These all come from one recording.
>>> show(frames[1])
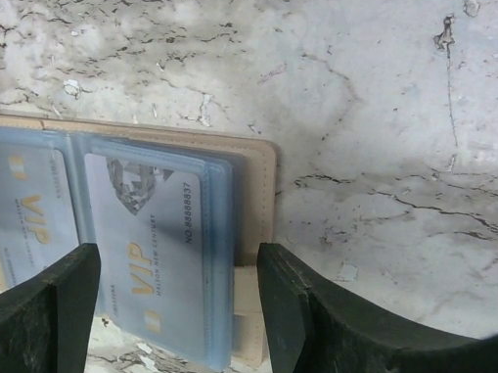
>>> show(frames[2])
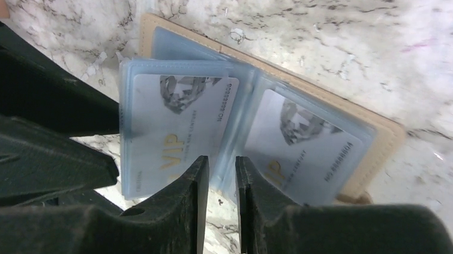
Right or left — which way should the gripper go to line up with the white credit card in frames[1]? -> left
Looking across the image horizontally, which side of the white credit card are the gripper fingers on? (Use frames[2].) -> left
